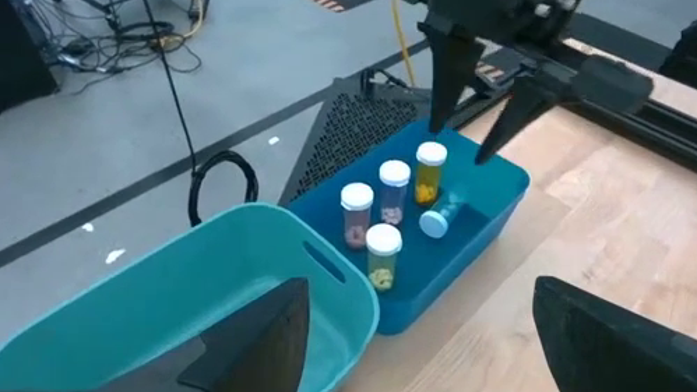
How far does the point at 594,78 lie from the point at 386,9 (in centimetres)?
262.5

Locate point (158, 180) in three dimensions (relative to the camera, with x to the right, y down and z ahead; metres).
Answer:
(-0.680, -0.053, 1.688)

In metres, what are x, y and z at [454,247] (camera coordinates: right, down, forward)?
(0.098, 0.048, 0.410)

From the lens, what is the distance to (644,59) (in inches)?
87.59

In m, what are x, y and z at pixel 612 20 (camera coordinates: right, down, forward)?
(1.532, -1.021, 2.547)

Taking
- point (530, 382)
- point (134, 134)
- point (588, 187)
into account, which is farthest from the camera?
point (134, 134)

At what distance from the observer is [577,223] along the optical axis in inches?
16.80

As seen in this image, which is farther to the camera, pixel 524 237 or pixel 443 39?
pixel 524 237

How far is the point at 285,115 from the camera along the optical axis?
1.959 metres

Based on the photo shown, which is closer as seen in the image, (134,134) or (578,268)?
(578,268)

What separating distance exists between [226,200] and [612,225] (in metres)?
1.327

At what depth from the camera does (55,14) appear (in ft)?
8.150

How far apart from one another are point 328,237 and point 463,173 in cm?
14.3

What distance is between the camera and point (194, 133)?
1885mm

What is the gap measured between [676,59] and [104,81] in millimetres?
2470

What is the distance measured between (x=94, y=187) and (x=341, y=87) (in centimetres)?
107.6

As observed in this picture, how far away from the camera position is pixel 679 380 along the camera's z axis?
5.7 centimetres

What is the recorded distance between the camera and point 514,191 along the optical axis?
394 millimetres

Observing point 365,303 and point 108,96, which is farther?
point 108,96

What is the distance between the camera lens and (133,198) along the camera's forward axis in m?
1.628

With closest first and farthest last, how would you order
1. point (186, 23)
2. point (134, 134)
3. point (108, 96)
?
point (134, 134) → point (108, 96) → point (186, 23)

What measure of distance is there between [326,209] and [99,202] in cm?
147.3

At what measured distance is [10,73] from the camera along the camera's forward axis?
1.939 metres
